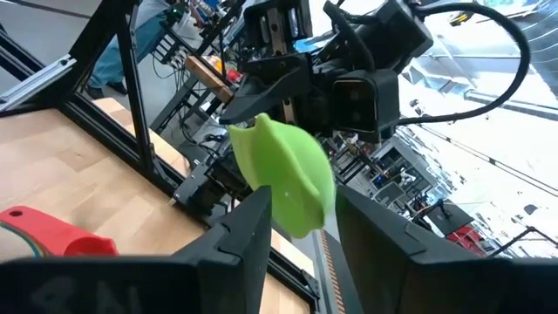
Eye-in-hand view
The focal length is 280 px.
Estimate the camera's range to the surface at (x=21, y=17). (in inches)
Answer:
From the lens, the surface at (x=21, y=17) is about 84.5 in away.
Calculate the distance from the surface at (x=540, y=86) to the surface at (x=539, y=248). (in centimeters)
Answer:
Taking depth into account, the surface at (x=540, y=86) and the surface at (x=539, y=248) are 192.2 cm apart.
